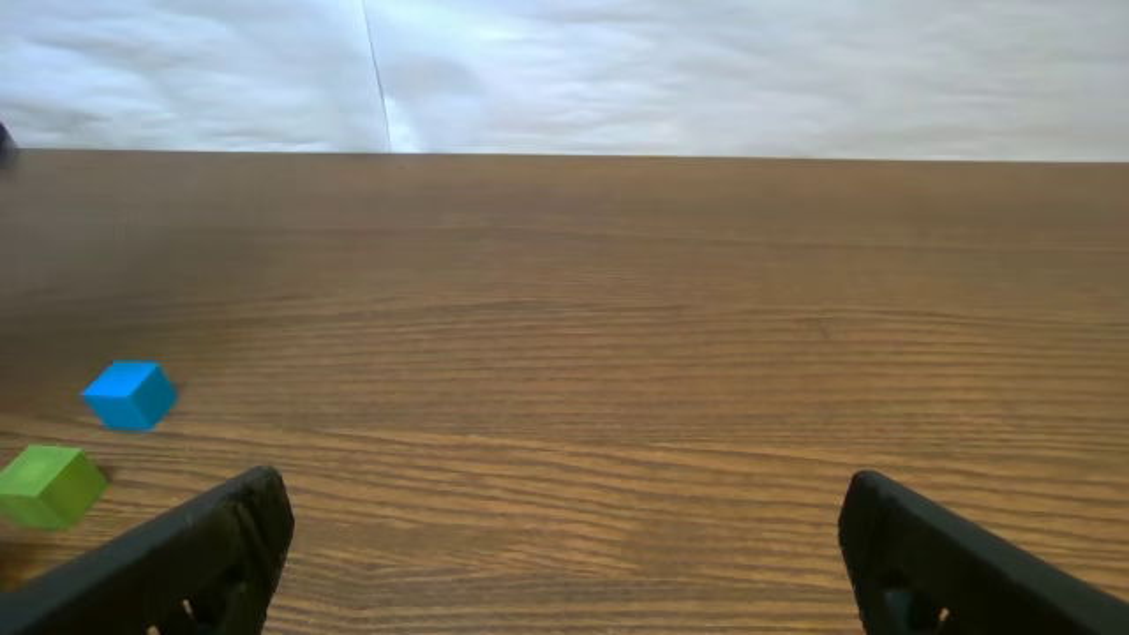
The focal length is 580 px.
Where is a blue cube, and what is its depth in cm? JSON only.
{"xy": [131, 395], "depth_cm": 29.9}
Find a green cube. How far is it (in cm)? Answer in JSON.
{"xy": [53, 484], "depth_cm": 25.2}
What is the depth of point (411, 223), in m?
0.492
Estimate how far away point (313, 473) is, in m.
0.288
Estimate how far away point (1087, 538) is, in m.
0.254
